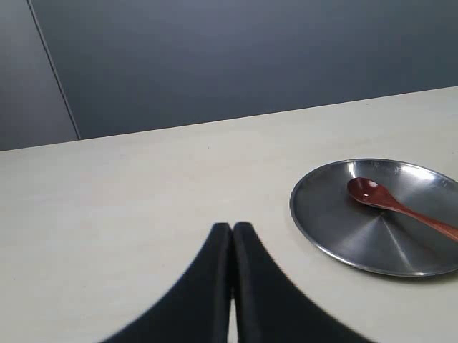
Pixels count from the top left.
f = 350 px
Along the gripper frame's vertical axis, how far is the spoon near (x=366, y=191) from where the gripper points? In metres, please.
It's 0.117 metres down in the gripper's frame.
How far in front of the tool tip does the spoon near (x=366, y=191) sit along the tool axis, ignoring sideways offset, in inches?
About 11.1 inches, forward only.
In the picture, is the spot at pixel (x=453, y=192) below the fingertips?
No.
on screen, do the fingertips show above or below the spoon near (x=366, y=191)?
In the photo, the fingertips are below the spoon near (x=366, y=191).
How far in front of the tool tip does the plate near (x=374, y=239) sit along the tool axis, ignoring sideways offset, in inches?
About 8.3 inches, forward only.
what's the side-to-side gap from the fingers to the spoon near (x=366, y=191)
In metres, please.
Best guess: 0.165 metres to the right.
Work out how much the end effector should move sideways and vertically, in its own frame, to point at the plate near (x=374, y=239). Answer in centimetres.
It's 15.0 centimetres to the right and 13.7 centimetres down.
